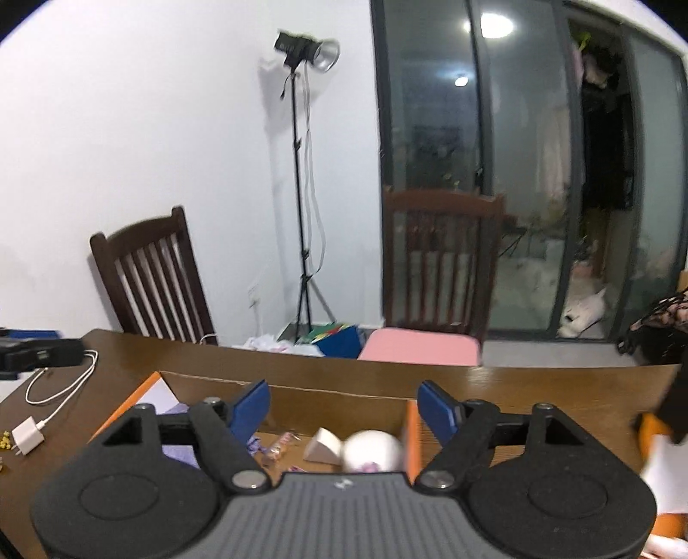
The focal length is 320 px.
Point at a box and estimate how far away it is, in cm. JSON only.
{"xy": [301, 393], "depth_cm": 34.2}
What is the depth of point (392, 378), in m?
0.467
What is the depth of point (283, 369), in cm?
49.7
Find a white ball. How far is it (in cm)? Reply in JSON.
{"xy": [373, 449], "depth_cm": 29.6}
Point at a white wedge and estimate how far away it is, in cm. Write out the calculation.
Position in the image: (323, 445)
Edges: (307, 443), (341, 448)
Size in pixels = sqrt((341 - 307)^2 + (448 - 443)^2) = 34 px
Real size ≈ 3.6 cm
Depth = focal length * real size / size in pixels = 320 * 3.6 / 34 = 33.9 cm
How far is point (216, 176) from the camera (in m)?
1.178
